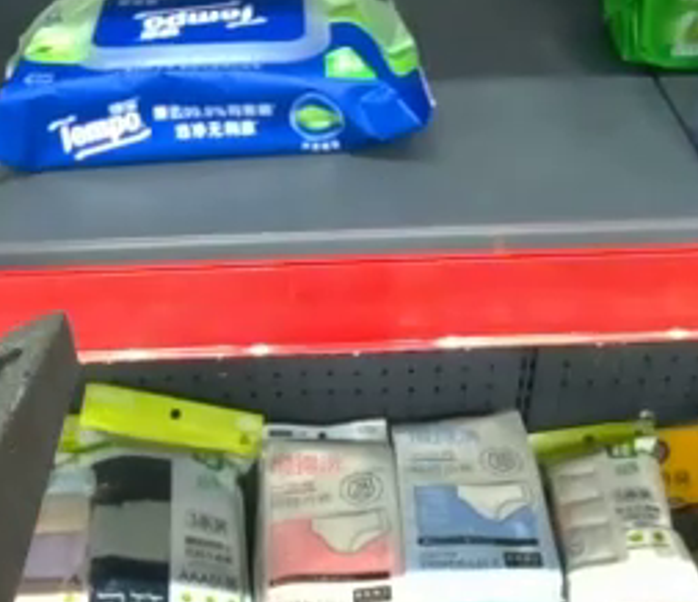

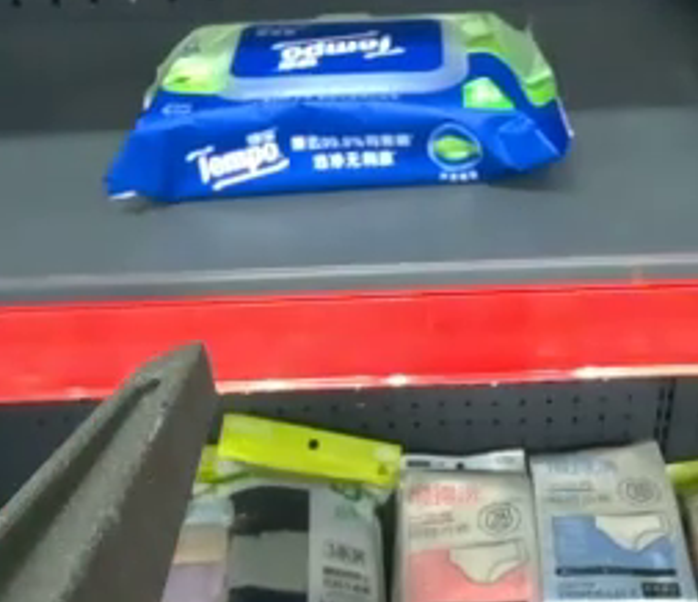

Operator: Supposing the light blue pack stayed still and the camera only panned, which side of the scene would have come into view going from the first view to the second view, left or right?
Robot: Left.
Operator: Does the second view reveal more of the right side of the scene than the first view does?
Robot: No.
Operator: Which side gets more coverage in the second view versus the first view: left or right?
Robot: Left.
